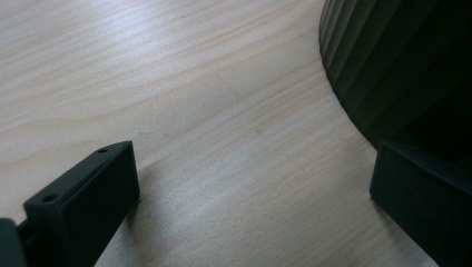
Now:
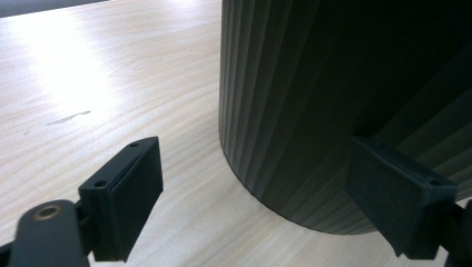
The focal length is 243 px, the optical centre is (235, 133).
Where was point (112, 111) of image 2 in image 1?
out of view
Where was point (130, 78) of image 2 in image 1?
out of view
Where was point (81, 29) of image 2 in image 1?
out of view
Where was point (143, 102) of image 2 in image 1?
out of view
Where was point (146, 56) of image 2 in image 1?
out of view
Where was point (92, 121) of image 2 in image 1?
out of view
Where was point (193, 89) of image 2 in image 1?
out of view
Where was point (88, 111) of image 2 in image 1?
out of view
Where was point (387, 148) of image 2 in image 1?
on the gripper
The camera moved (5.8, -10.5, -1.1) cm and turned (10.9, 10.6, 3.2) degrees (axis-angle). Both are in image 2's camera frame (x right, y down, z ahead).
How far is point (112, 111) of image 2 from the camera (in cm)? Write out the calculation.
In image 1: out of view, so can't triangulate
Estimated depth ≈ 22.6 cm
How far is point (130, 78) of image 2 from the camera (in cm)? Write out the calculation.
In image 1: out of view, so can't triangulate
Estimated depth ≈ 25.7 cm
